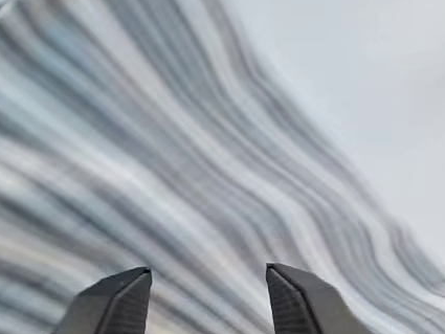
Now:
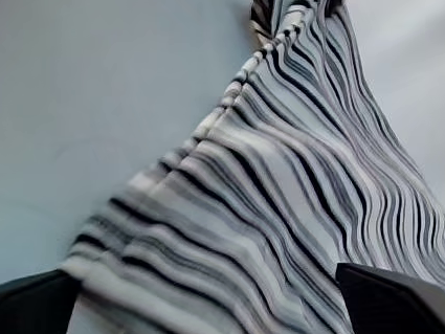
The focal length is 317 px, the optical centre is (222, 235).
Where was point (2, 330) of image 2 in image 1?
on the gripper
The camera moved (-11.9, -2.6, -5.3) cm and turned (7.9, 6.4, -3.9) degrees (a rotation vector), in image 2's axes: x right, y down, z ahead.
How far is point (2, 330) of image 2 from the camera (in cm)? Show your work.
In image 1: it moves with the camera, so can't triangulate
Depth: about 6.5 cm
